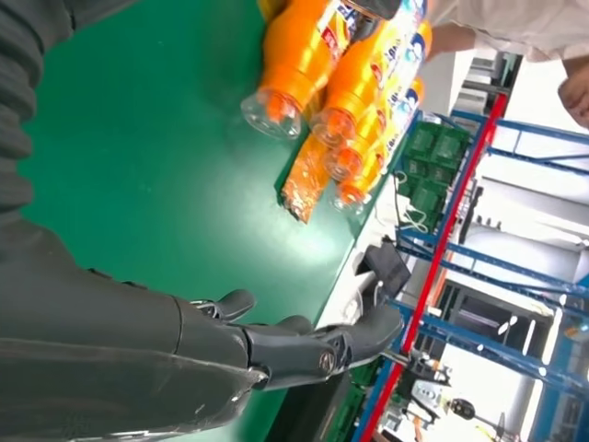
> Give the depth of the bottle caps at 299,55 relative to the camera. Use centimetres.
37.5 centimeters.
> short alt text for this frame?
Robot hand near spray bottles on a table
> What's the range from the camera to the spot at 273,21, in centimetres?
38.1 centimeters.
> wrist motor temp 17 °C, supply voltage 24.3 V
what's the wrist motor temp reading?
The wrist motor temp is 17 °C.
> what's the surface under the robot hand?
A green tabletop
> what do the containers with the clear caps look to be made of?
Plastic
